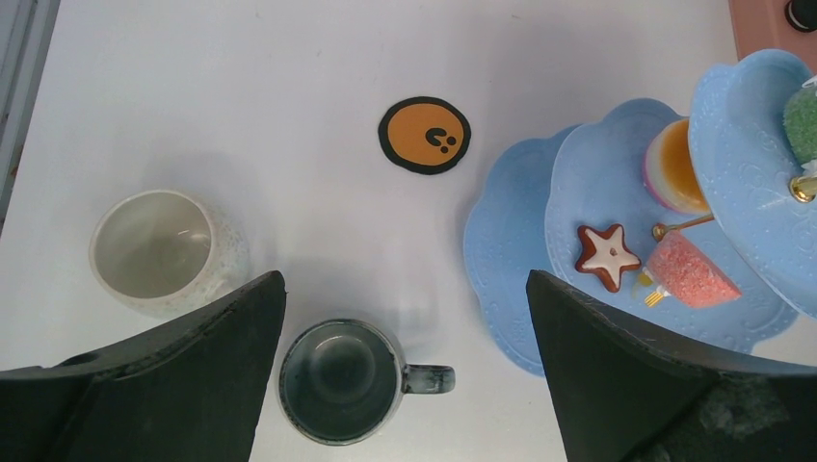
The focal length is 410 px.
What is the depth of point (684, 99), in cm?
46.3
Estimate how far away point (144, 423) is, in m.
0.070
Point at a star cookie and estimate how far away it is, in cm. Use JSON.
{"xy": [608, 259], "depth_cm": 28.4}
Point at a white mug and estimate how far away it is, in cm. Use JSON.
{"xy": [169, 252], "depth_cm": 33.8}
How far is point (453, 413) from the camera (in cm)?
35.6
